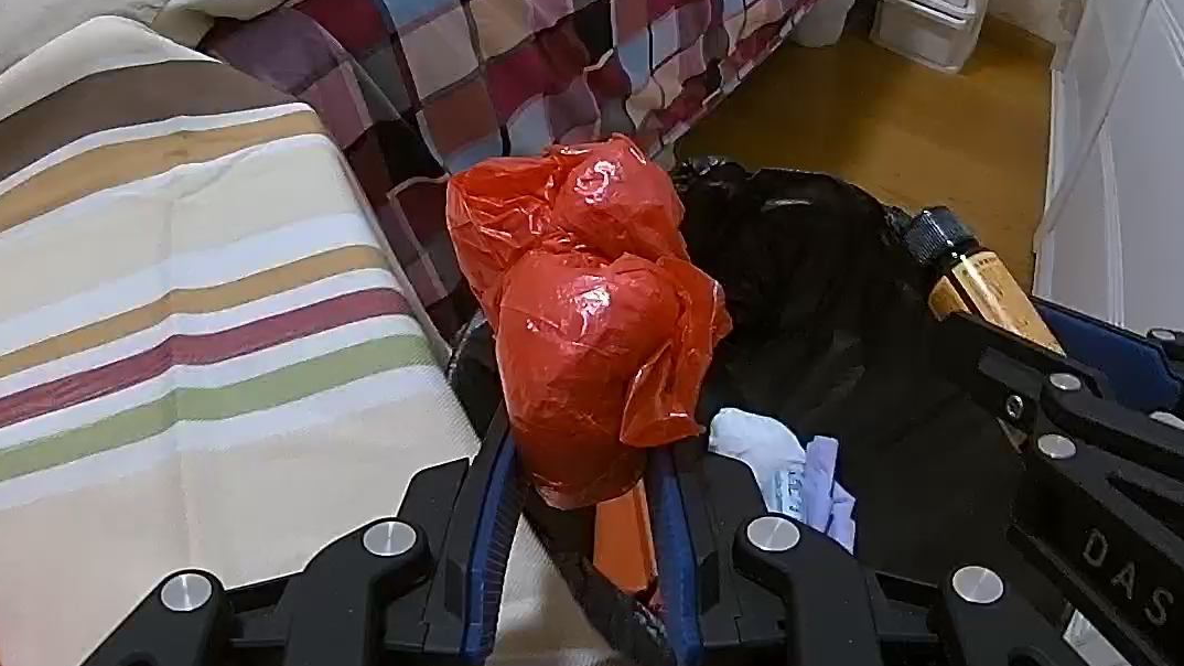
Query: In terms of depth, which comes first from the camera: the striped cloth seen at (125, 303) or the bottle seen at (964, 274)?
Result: Closer: the bottle
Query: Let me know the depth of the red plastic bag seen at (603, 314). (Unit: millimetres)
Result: 100 mm or so.
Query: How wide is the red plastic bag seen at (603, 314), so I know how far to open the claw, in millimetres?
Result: Probably around 37 mm.
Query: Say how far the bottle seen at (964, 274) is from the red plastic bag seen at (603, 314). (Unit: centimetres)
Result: About 10.7 cm, straight-line.
